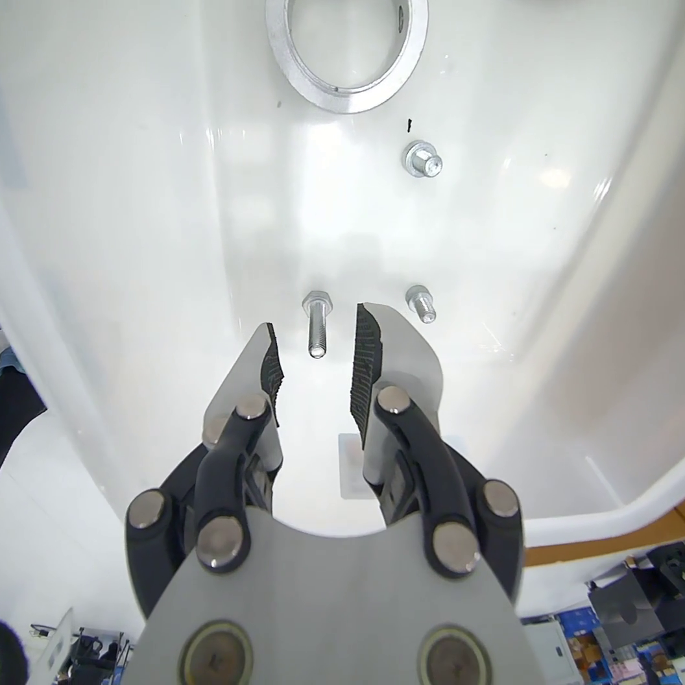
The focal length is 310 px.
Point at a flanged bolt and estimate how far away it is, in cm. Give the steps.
Pixel: (422, 159)
Edges: (422, 141), (422, 177)
Size in the image = 177 - 141 = 36 px
Actual size ≈ 1.4 cm
Depth = focal length * actual size / size in the image = 310 * 1.4 / 36 = 12.1 cm
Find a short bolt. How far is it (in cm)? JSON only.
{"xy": [420, 304], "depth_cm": 15.2}
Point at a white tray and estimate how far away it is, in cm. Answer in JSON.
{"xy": [598, 272], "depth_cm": 15.6}
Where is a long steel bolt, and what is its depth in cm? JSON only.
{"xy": [317, 324], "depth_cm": 14.3}
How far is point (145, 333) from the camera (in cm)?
16.8
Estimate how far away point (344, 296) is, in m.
0.160
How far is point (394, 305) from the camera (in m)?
0.164
